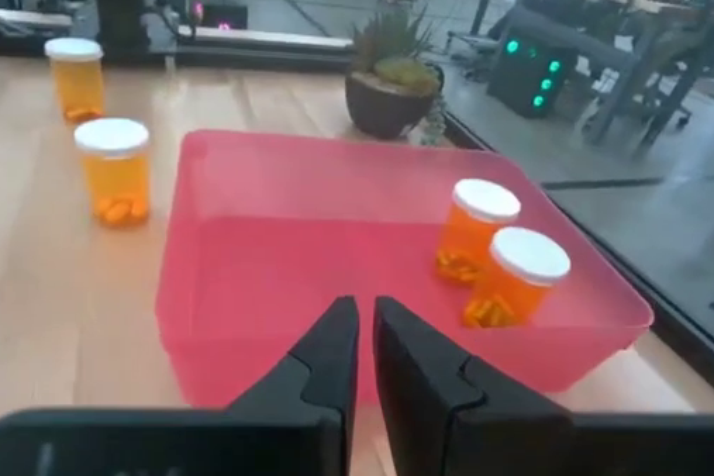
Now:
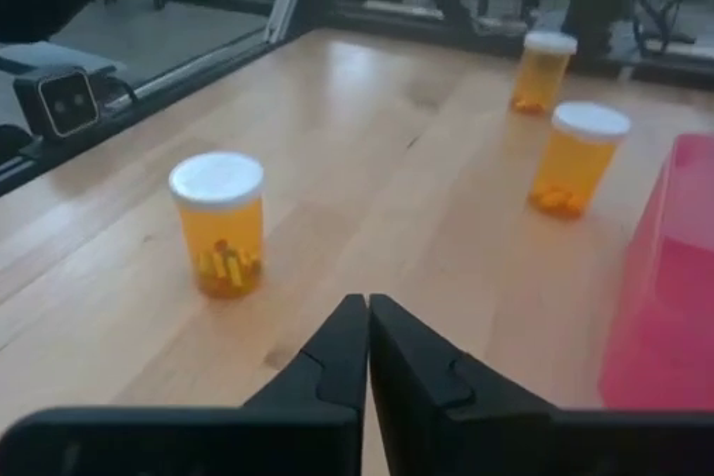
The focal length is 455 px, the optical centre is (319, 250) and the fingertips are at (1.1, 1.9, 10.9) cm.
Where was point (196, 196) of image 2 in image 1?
out of view
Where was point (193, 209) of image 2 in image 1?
out of view
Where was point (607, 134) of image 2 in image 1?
[131, 147]
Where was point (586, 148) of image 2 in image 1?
[118, 163]
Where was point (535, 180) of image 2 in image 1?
[94, 198]
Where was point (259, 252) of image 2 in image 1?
out of view
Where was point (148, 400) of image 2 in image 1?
out of view
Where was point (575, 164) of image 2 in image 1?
[117, 178]
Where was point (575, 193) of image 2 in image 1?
[135, 200]
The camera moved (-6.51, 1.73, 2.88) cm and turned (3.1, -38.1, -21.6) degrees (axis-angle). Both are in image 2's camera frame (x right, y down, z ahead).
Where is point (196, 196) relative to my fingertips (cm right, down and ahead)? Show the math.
Same point in image 1: out of view, so can't triangulate
Estimated depth ~ 20.1 cm
Right of the camera = (x - centre x) * depth / focal length = (196 - 319) * 20.1 / 455 = -5.4 cm
Down from the camera = (y - centre y) * depth / focal length = (196 - 250) * 20.1 / 455 = -2.4 cm
From the fingertips = (right, down, depth) - fingertips = (-5.4, -2.4, 20.1) - (1.1, 1.9, 10.9) = (-6.5, -4.3, 9.2) cm
Would the fingertips close on that exact spot? no
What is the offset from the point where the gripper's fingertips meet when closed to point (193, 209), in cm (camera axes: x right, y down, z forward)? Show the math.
Same point in image 1: out of view, so can't triangulate
Estimated depth ~ 20.3 cm
Right of the camera = (x - centre x) * depth / focal length = (193 - 319) * 20.3 / 455 = -5.6 cm
Down from the camera = (y - centre y) * depth / focal length = (209 - 250) * 20.3 / 455 = -1.8 cm
From the fingertips = (right, down, depth) - fingertips = (-5.6, -1.8, 20.3) - (1.1, 1.9, 10.9) = (-6.7, -3.7, 9.4) cm
Would the fingertips close on that exact spot? no
